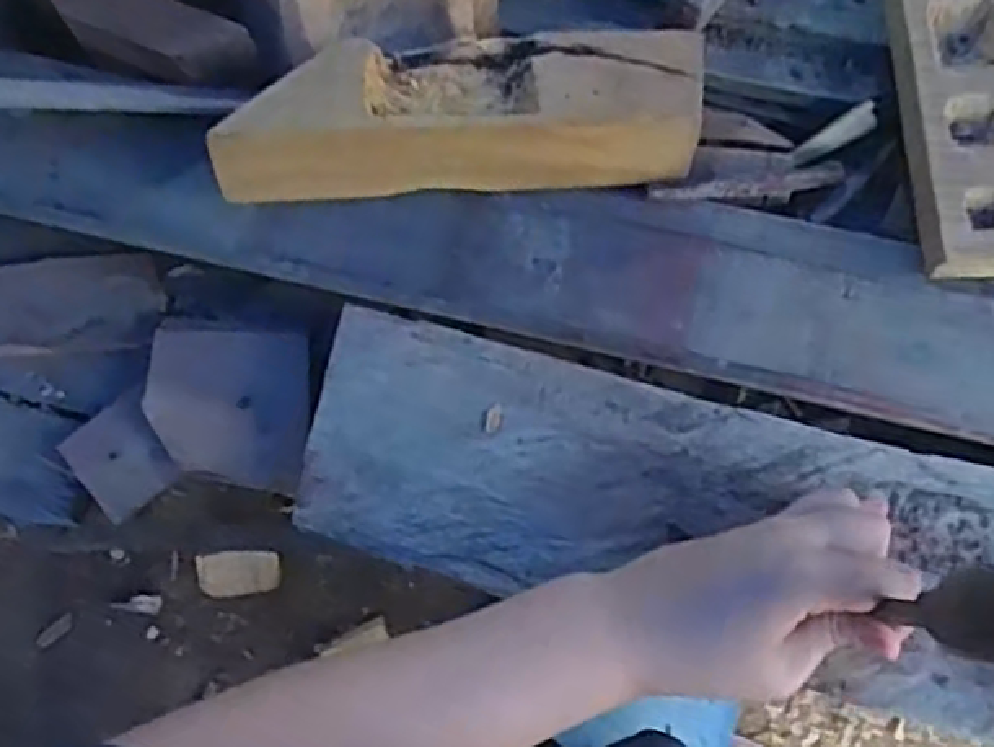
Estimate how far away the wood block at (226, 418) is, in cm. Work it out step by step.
Endpoints: (241, 328), (241, 486)
Physical size ≈ 8.2 cm
Apparent size = 486 - 328 = 158 px
Focal length ≈ 1010 px
Depth = focal length · physical size / apparent size = 1010 · 8.2 / 158 = 52.4 cm
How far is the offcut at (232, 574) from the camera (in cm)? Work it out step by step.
Endpoints: (197, 579), (280, 567)
Physical size ≈ 9.1 cm
Apparent size = √((280 - 197)² + (579 - 567)²) = 84 px
Depth = focal length · physical size / apparent size = 1010 · 9.1 / 84 = 109.4 cm
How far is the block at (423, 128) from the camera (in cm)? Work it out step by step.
Endpoints: (207, 131), (703, 109)
Physical size ≈ 24.5 cm
Apparent size = √((703 - 207)² + (131 - 109)²) = 496 px
Depth = focal length · physical size / apparent size = 1010 · 24.5 / 496 = 49.9 cm
